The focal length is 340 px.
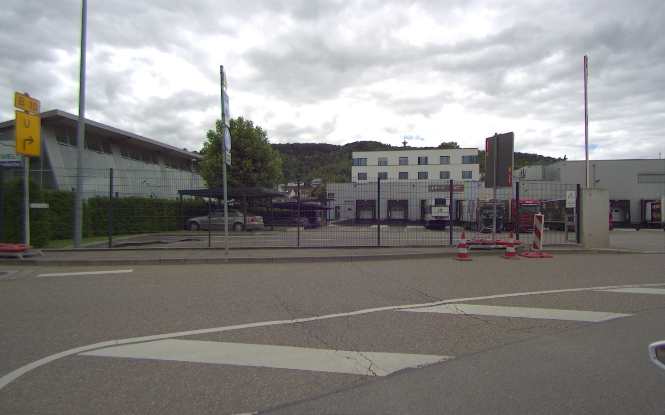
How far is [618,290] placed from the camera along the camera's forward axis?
623 centimetres

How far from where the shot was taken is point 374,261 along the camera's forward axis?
838cm

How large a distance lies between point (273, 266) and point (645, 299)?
6.82m

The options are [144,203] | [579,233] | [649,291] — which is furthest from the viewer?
[144,203]

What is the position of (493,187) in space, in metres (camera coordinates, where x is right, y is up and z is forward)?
(5.04, 0.67, 10.84)

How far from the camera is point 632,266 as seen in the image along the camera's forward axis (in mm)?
8711

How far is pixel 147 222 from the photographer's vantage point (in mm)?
18133

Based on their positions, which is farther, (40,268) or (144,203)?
(144,203)

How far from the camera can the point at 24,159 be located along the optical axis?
2966 centimetres

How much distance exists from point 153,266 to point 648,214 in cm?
6445

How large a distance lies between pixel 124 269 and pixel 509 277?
7830 millimetres

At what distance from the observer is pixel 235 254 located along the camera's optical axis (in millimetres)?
8331

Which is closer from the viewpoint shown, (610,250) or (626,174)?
(610,250)

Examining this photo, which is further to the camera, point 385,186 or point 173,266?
point 385,186

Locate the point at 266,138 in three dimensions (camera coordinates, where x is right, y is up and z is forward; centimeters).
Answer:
(-578, 579, 2889)

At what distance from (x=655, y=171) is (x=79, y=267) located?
68600mm

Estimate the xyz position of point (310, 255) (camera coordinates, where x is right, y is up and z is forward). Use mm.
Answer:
(-604, -1074, 8475)

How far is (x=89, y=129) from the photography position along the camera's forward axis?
3464 centimetres

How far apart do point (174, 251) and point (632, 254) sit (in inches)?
538

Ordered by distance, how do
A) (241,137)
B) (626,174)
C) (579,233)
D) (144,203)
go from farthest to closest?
(626,174) → (241,137) → (144,203) → (579,233)

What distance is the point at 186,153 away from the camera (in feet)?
162

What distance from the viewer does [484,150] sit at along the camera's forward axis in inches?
445

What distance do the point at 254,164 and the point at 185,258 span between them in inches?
774
